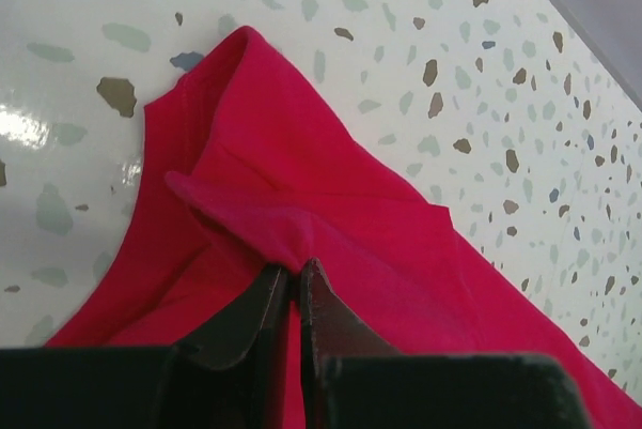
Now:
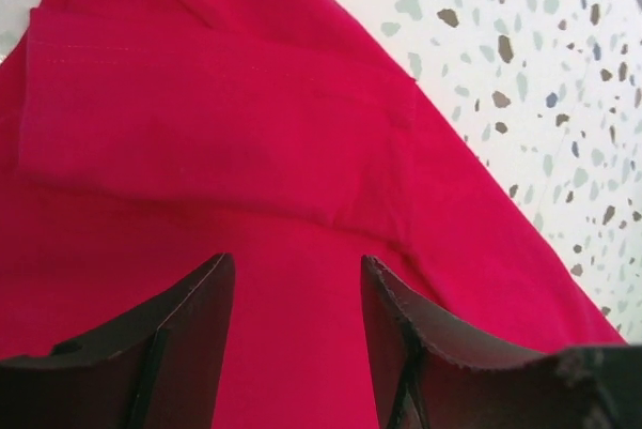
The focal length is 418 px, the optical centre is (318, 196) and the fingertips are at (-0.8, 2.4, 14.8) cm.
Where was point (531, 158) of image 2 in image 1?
[539, 252]
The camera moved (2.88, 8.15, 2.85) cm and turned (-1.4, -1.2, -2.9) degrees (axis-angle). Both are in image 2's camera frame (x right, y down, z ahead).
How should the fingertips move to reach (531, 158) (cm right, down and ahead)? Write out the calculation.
In image 1: (539, 252)
Lens distortion: small
Corrected for the turn = (539, 252) rotated by (1.4, 1.2, 2.9) degrees = (547, 254)
Parallax in y = 254 - 158 = 96 px
Pixels from centre = 254 - 196 = 58 px
Depth = (focal length · move down - pixels from centre · move ahead) / parallax = (418 · 8.15 - 58 · 2.85) / 96 = (3406.7 - 165.3) / 96 = 3241.4 / 96 = 33.8 cm
Right of the camera ≈ 17.4 cm
Down from the camera ≈ -3.0 cm
Offset = (right, down, depth) - fingertips = (17.4, -3.0, 33.8) - (-0.8, 2.4, 14.8) = (18.2, -5.4, 19.0) cm
Between the fingers? no
